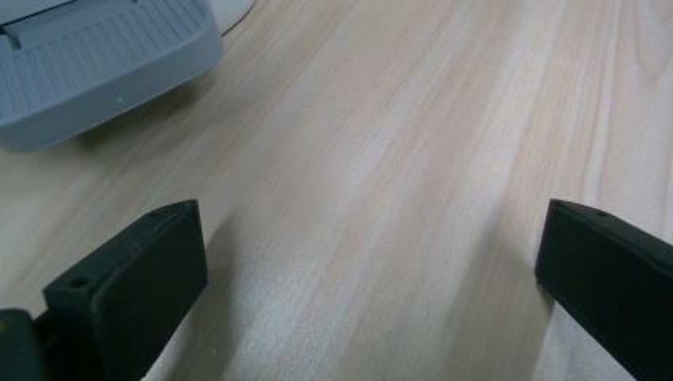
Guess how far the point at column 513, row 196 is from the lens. 10.9 cm, roughly.
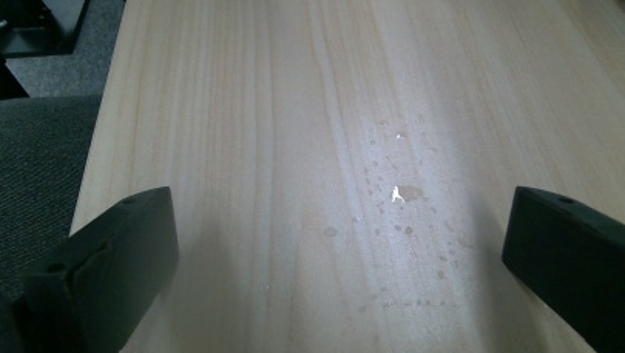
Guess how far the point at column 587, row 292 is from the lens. 6.2 cm, roughly.
